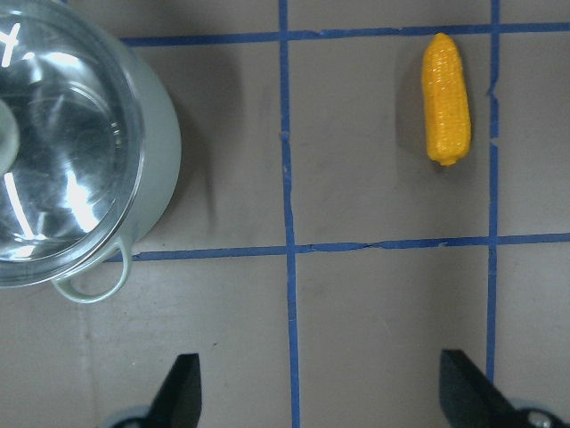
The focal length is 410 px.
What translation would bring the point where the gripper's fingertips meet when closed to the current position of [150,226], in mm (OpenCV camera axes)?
(-150, -45, 248)

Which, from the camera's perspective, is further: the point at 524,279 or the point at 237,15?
the point at 524,279

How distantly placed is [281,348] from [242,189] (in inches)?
7.63

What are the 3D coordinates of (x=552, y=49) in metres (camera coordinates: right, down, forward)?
(0.295, -0.182, 0.460)

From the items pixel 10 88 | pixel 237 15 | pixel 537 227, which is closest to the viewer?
pixel 10 88

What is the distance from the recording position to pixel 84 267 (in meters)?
0.343

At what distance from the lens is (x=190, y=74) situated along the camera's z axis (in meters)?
0.456

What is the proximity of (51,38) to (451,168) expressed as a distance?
1.388 ft

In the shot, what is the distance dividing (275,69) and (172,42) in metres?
0.117

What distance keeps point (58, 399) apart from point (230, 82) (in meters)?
0.426

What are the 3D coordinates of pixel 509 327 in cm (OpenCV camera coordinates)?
(26.3, 13.9, 49.2)

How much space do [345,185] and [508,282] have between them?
22.7 cm

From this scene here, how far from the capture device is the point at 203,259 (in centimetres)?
47.8

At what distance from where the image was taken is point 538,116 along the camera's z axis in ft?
1.533

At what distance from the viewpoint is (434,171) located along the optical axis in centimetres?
47.2

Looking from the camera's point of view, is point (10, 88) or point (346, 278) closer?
point (10, 88)

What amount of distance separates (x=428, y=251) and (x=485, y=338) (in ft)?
0.420

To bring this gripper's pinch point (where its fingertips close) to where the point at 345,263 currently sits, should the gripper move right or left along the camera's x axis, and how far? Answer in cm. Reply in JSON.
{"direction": "right", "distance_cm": 5.3}

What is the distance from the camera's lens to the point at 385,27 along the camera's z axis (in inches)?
17.89

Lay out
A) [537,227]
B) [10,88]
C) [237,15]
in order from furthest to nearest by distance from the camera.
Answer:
1. [537,227]
2. [237,15]
3. [10,88]

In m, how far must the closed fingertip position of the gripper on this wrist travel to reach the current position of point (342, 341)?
0.347

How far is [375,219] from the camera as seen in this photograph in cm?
47.6

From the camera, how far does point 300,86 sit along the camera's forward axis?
1.507ft

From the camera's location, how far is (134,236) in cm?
37.0

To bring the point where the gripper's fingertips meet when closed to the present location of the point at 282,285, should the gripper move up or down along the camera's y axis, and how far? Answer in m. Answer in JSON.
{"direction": "down", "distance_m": 0.027}

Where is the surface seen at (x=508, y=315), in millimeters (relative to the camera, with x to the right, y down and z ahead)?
(260, 124, 490)
